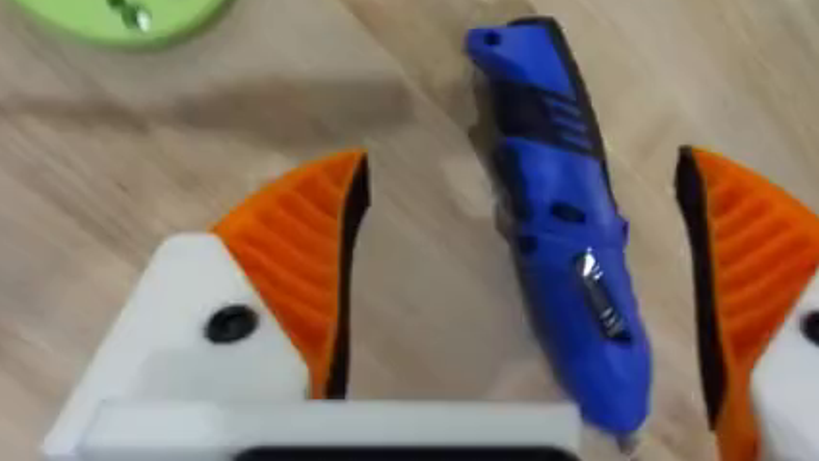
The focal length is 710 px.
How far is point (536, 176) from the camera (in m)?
0.31
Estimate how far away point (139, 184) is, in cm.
28.6
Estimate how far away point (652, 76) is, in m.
0.37
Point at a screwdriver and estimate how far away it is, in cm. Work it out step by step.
Position in the image: (561, 251)
Edge pixels: (519, 20), (618, 443)
Apparent span = √((618 - 519)² + (443 - 20)²) = 434 px
Real span ≈ 20.6 cm
Distance from the camera = focal length × real span / apparent span = 710 × 20.6 / 434 = 33.7 cm
